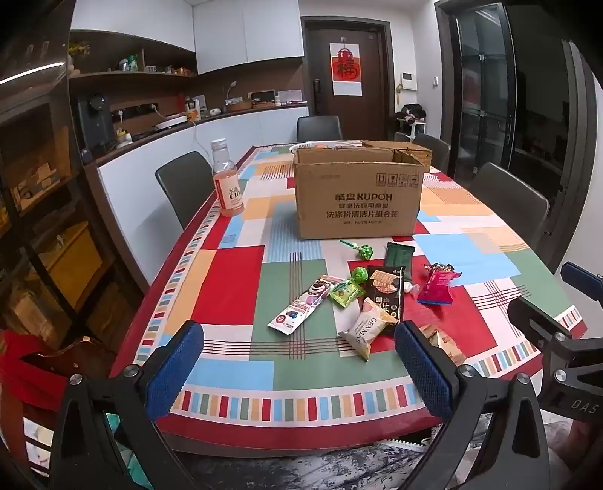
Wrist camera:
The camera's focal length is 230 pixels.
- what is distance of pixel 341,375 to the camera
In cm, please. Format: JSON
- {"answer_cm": 23.4}
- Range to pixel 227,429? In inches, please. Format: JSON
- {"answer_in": 7.4}
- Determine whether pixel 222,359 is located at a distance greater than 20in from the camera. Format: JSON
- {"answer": false}
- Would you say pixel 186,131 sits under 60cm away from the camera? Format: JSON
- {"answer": false}
